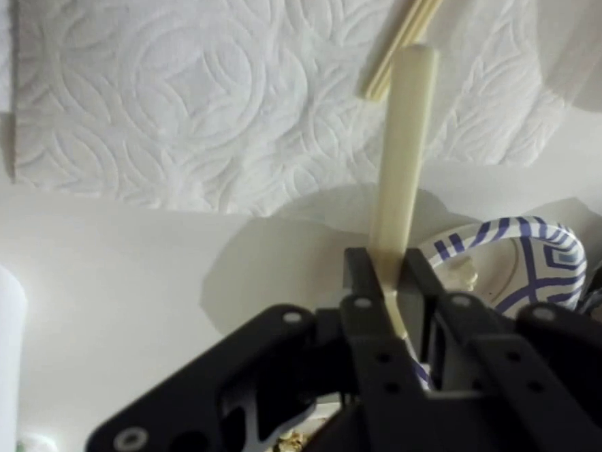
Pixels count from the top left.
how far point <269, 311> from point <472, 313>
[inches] 2 in
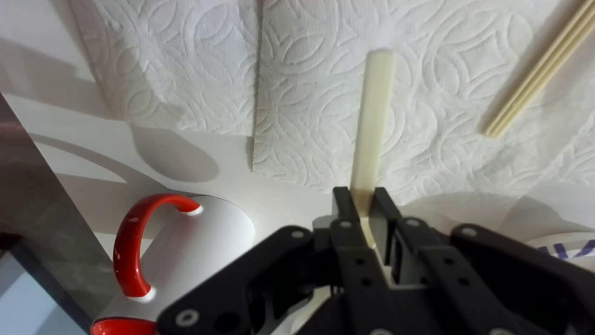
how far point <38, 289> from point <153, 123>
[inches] 89 in
